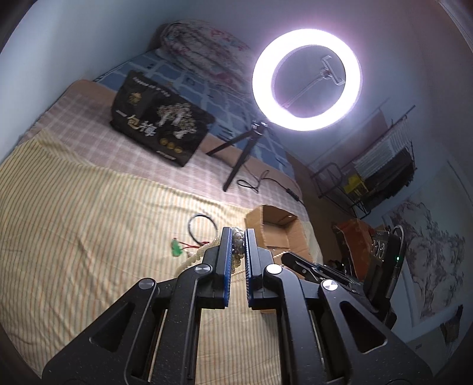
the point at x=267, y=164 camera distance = 79.9 centimeters
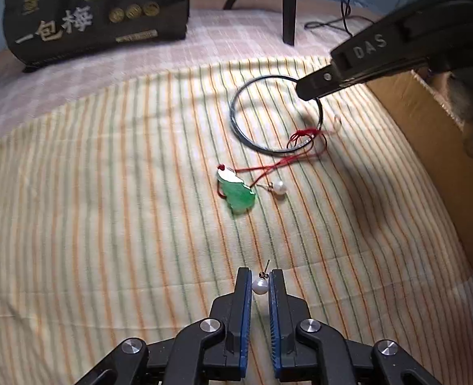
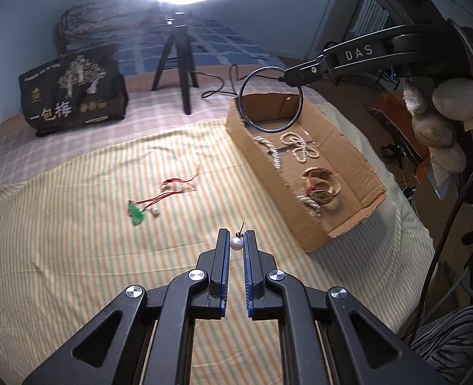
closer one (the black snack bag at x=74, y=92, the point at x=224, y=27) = The black snack bag at x=74, y=92
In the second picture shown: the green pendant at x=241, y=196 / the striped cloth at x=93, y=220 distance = 9.6 centimeters
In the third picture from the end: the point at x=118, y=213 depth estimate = 26.9 centimeters
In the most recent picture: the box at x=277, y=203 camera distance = 27.7 centimeters
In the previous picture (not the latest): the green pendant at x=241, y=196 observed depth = 15.8 centimeters
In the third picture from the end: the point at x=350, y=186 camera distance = 207.2 centimeters
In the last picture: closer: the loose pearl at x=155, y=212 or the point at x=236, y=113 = The loose pearl at x=155, y=212
